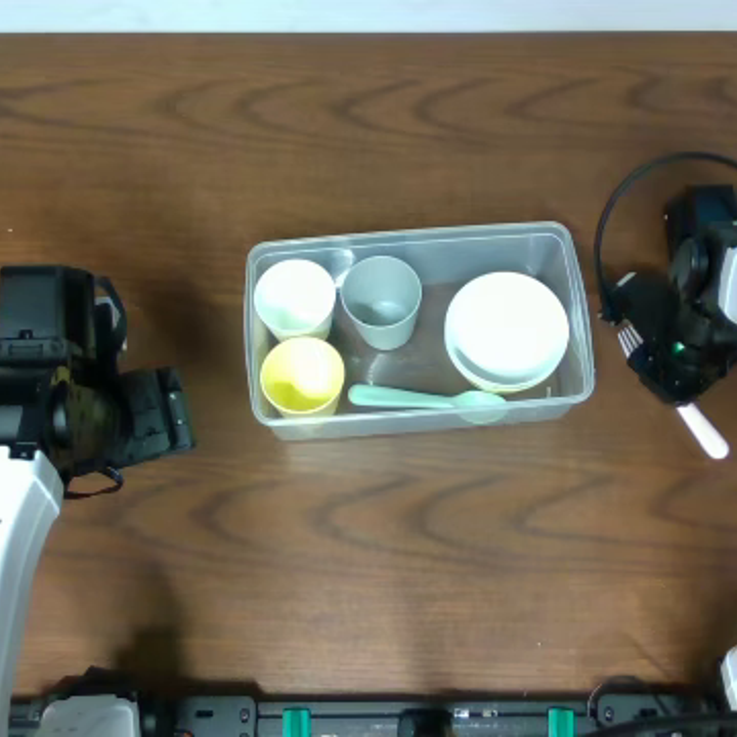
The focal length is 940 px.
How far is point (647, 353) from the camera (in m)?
0.857
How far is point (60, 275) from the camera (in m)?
0.586
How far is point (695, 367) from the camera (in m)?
0.825
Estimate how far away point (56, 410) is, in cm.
52.1
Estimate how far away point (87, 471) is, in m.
0.686
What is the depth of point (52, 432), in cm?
51.3
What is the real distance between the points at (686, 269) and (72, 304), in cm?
44.4
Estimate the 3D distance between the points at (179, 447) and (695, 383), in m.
0.459
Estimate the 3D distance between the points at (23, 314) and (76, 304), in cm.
3.7
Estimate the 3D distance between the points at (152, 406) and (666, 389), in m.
0.453
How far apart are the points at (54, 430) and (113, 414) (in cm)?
13.2
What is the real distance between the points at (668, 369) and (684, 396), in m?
0.029
